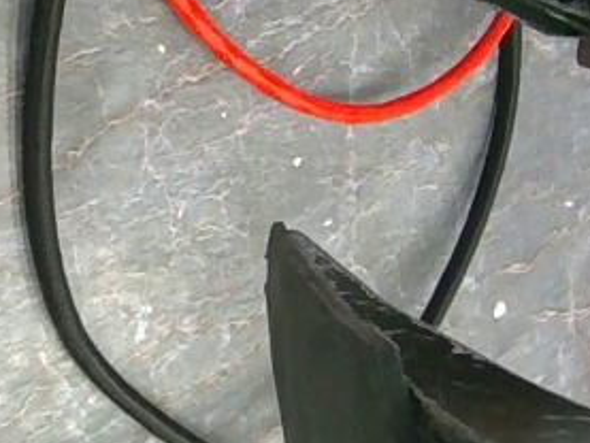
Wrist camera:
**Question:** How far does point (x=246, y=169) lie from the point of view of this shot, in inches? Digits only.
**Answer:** 10.4

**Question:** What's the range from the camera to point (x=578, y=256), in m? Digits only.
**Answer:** 0.415

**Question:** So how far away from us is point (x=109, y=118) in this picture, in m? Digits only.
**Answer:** 0.226

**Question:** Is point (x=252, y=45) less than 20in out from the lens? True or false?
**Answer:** True.

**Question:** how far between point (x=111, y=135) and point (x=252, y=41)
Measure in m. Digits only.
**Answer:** 0.052

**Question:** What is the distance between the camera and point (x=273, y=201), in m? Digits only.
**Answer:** 0.276

